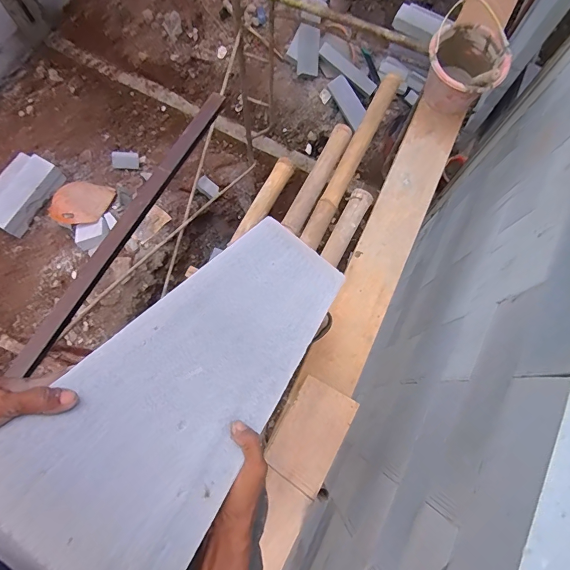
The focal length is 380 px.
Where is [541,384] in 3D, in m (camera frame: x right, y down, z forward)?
(0.508, 0.198, 0.746)

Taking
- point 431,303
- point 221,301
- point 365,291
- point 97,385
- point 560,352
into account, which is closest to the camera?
point 97,385

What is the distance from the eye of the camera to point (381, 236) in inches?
50.57

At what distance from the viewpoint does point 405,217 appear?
1288 mm

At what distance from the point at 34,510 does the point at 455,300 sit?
1.423 m

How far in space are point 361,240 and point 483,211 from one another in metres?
0.676

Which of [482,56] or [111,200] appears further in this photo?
[111,200]

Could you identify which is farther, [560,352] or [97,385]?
[560,352]

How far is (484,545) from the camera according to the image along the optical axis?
0.684 meters

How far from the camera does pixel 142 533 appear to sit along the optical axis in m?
0.320

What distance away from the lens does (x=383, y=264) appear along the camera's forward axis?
49.09 inches

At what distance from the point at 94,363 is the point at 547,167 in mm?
1374

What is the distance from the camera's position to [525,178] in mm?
1331

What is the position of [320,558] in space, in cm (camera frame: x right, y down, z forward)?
(14.0, 108.4, 149.0)

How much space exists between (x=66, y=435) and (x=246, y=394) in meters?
0.192

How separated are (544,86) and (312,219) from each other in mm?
1177

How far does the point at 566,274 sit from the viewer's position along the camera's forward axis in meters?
0.843

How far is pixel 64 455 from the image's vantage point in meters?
0.327

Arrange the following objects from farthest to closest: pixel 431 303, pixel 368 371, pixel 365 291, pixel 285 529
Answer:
pixel 368 371
pixel 431 303
pixel 365 291
pixel 285 529

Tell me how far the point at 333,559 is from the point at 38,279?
2260mm

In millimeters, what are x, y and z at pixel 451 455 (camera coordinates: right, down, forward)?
(419, 430, 947)

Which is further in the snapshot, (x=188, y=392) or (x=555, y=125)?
(x=555, y=125)

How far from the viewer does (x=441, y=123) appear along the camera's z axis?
133.9 cm
